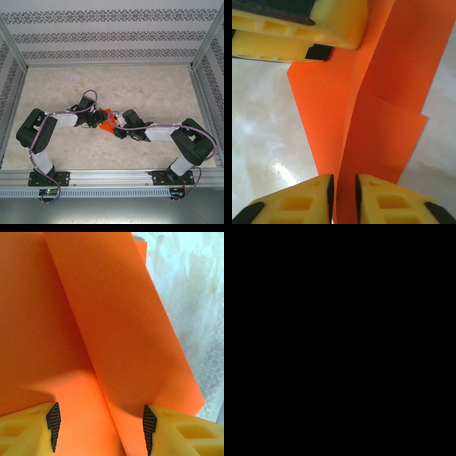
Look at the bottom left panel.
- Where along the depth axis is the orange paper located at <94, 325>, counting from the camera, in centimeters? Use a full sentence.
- From where the picture was taken, the orange paper located at <94, 325> is about 8.4 centimetres away.
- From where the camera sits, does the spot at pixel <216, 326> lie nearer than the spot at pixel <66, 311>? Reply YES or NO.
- NO
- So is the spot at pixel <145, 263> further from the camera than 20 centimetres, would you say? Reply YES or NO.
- NO
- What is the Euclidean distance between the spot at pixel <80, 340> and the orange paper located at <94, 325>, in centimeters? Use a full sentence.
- The straight-line distance between the spot at pixel <80, 340> and the orange paper located at <94, 325> is 1.3 centimetres.
